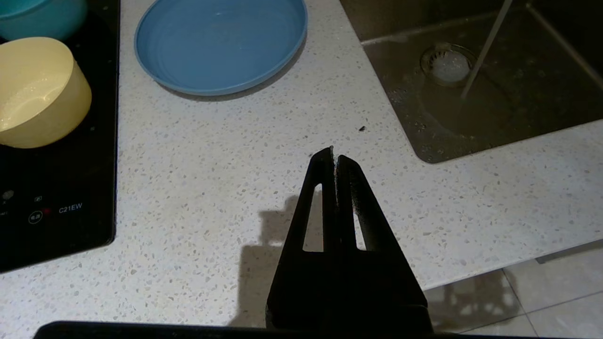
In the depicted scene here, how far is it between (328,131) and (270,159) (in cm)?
6.5

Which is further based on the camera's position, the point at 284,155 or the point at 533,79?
the point at 533,79

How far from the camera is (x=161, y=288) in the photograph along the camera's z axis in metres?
0.260

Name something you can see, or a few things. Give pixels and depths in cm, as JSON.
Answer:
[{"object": "plate", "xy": [221, 43], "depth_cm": 37.4}]

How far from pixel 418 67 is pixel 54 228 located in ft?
2.171

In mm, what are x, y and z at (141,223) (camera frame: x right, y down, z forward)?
(-149, 46, 285)

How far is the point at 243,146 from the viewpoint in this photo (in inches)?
12.21

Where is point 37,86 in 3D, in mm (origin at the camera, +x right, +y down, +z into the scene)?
(-300, -99, 348)

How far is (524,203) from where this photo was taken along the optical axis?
0.268m

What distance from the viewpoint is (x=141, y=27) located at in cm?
36.0

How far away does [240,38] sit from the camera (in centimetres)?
37.5

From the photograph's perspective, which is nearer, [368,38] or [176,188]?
[176,188]

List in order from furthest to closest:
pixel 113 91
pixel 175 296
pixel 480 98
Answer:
pixel 480 98, pixel 113 91, pixel 175 296

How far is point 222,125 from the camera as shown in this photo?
323 millimetres

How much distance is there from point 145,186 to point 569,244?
37.9cm

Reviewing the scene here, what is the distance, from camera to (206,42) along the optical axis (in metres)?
0.374

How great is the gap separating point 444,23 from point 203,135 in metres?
0.617

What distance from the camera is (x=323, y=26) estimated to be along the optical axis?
38.3 cm
